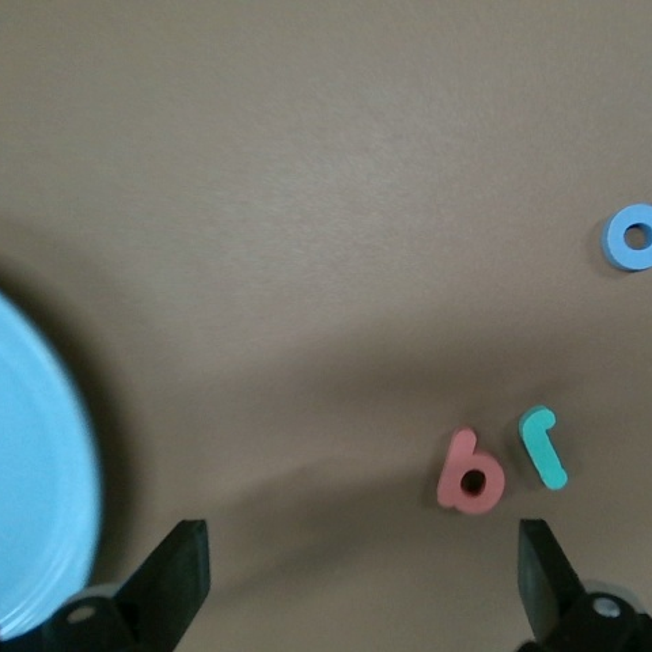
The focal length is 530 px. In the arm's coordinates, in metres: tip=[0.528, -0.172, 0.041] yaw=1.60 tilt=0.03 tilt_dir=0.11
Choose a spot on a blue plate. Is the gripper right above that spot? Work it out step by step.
Blue plate: pixel (30, 476)
Where the gripper would land: (372, 470)
Offset right in the image ≈ -0.135 m
Offset up in the image ≈ 0.002 m
Image right, in the arm's axes = (cos(yaw), sin(yaw)) = (cos(1.60), sin(1.60)) = (-0.029, 1.000)
Image up, in the arm's axes = (-sin(yaw), cos(yaw)) = (-1.000, -0.029)
Move = offset right × image right + offset up × image up = -0.135 × (-0.029, 1.000) + 0.002 × (-1.000, -0.029) = (0.002, -0.135) m
Target = tip + move = (0.528, -0.172) + (0.002, -0.135) = (0.530, -0.307) m
Distance to move = √(0.002² + (-0.135)²) = 0.135 m
Lined up (within 0.02 m)? 0.135 ≥ 0.02, so no
